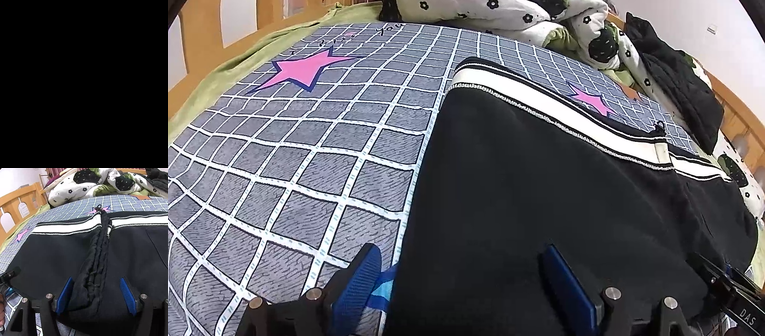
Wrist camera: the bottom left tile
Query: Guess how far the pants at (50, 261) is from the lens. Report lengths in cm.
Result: The depth is 16.7 centimeters.
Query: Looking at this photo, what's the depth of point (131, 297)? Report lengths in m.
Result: 0.066 meters or so.
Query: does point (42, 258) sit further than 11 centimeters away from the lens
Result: Yes.
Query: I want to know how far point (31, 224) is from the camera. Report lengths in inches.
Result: Looks like 21.0 inches.
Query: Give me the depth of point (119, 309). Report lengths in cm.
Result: Its depth is about 8.3 centimeters.
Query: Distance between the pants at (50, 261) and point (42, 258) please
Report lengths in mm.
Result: It comes to 29 millimeters.
